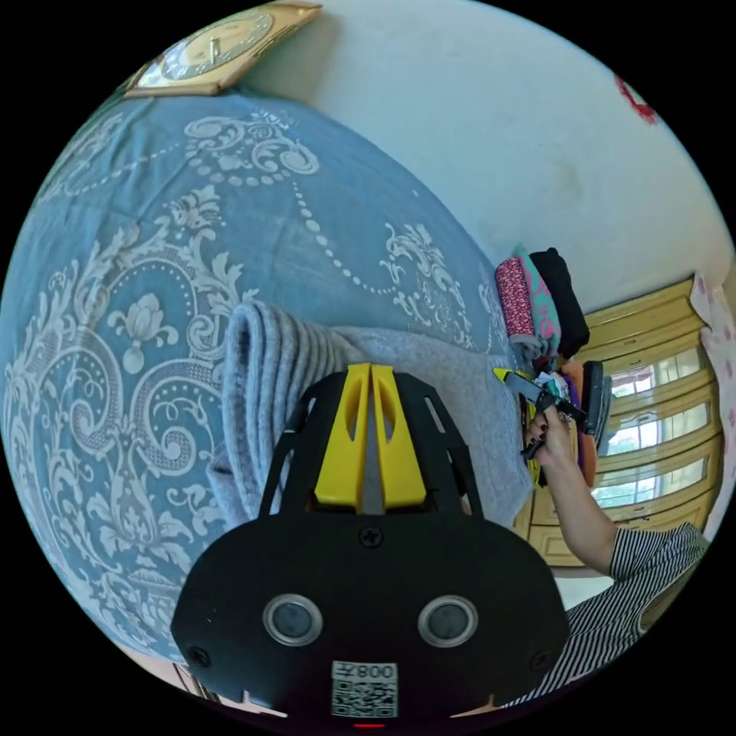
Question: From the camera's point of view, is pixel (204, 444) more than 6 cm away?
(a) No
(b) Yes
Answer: (b)

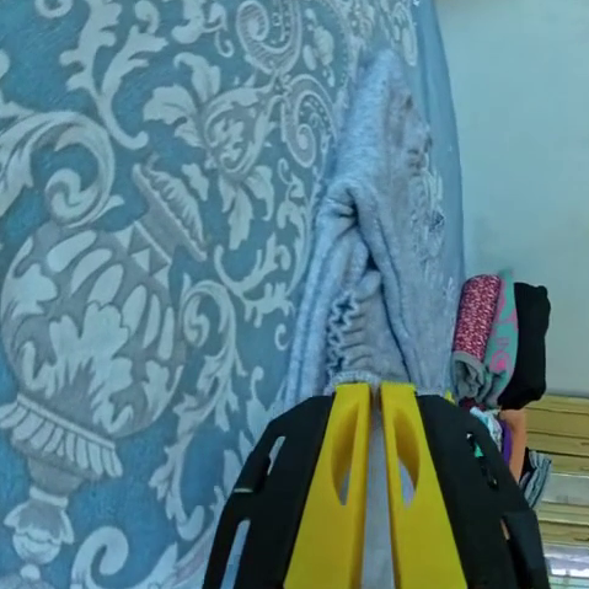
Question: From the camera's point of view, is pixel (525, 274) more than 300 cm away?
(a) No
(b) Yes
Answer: (a)

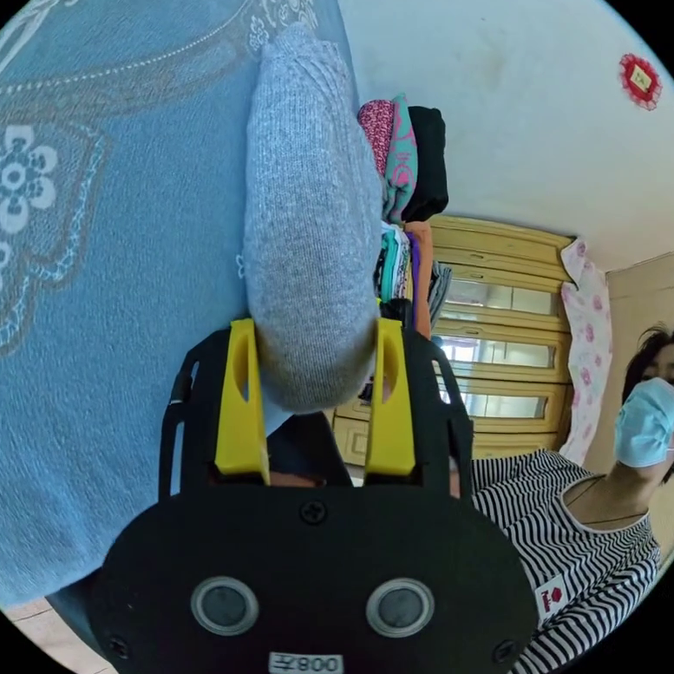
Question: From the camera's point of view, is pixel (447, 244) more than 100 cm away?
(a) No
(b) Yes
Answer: (b)

